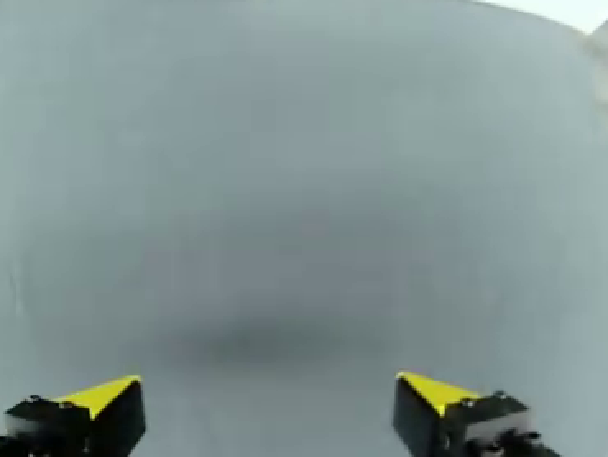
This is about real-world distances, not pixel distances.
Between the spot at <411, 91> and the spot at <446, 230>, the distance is 0.102 meters.
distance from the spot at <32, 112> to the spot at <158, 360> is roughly 0.250 meters
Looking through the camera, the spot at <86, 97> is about 0.234 meters away.
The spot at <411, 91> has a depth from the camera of 0.231 meters.
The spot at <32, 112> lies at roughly 0.234 meters from the camera.
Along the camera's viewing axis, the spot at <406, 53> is 0.236 meters out.
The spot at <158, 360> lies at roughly 0.204 meters from the camera.
